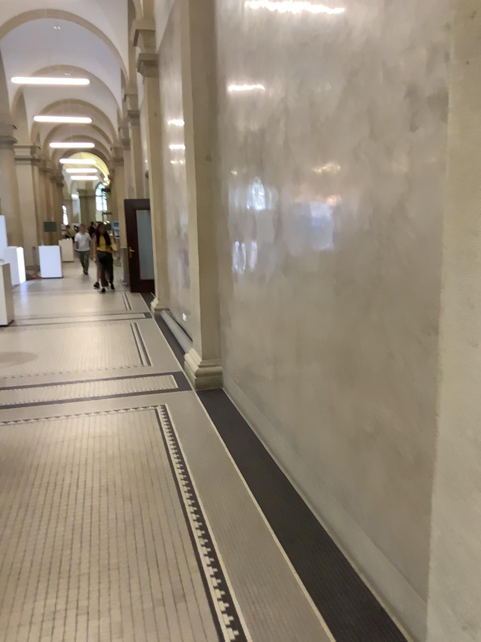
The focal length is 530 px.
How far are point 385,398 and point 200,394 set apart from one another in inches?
120

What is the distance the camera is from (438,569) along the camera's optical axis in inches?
58.3

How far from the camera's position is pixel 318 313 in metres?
2.69

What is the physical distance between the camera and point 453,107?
1280 millimetres

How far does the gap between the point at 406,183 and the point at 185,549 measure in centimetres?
194

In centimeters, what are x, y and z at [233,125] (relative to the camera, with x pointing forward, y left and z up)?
(407, 7, 148)

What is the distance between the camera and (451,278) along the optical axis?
1.34 meters

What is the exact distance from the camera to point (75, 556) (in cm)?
255

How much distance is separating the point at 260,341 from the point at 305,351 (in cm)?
85

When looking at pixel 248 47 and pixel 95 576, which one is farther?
pixel 248 47

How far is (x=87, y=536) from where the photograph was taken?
2.71 m

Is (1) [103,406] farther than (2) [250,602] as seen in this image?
Yes

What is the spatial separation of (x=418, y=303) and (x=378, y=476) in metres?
0.78

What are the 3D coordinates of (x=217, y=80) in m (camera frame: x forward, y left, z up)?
(4.54, 0.20, 2.04)

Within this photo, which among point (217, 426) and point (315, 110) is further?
point (217, 426)

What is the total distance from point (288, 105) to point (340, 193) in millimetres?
831

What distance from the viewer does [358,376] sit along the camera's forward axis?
2.30 metres

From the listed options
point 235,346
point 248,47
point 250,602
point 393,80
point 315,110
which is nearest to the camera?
point 393,80

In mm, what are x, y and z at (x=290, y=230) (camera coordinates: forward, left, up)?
(2996, -276, 497)

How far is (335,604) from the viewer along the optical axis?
219 cm

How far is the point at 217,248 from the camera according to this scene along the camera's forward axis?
16.1ft

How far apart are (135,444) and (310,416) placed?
1.53 metres

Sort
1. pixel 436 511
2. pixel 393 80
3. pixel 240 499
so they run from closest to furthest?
1. pixel 436 511
2. pixel 393 80
3. pixel 240 499
